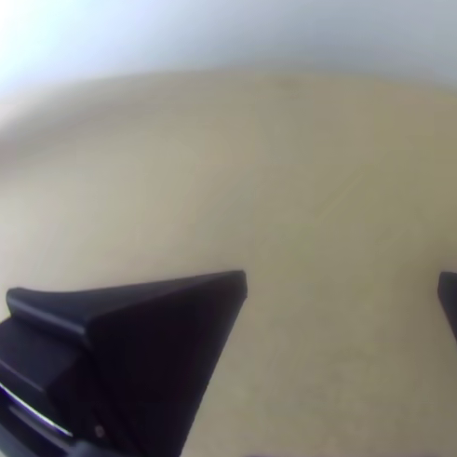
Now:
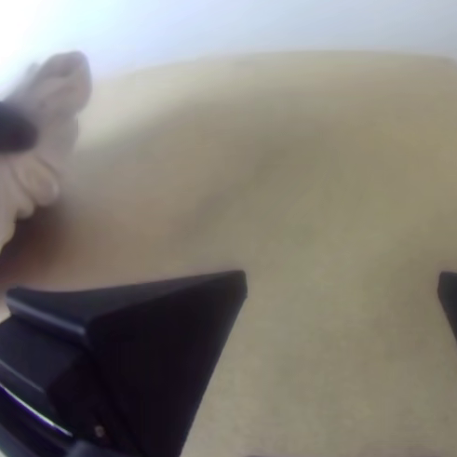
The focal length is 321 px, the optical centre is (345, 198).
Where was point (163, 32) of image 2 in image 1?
[198, 36]
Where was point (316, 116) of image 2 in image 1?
[360, 160]
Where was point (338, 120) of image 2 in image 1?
[381, 167]
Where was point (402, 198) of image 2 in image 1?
[442, 261]
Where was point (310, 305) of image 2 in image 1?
[355, 365]
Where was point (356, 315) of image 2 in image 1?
[396, 376]
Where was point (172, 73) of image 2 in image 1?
[209, 87]
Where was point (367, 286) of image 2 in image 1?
[407, 348]
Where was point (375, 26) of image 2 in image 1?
[414, 56]
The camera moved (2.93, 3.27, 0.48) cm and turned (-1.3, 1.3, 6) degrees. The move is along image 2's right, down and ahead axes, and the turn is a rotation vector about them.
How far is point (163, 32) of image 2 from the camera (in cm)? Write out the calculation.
Match in image 1: (198, 36)
Lens distortion: too large to triangulate
Depth by eye ≈ 43.2 cm
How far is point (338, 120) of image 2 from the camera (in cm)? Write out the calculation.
Match in image 1: (381, 167)
Lens distortion: small
Corrected for the turn = (381, 167) rotated by (1.3, -1.3, -6) degrees = (370, 157)
Disparity in y = 157 - 120 = 37 px
Pixels from centre = 157 - 198 = -41 px
Depth = (focal length · move down - pixels from centre · move ahead) / disparity = (321 · 3.27 - (-41) · 0.48) / 37 = (1049.67 - (-19.68)) / 37 = 1069.35 / 37 = 28.9 cm
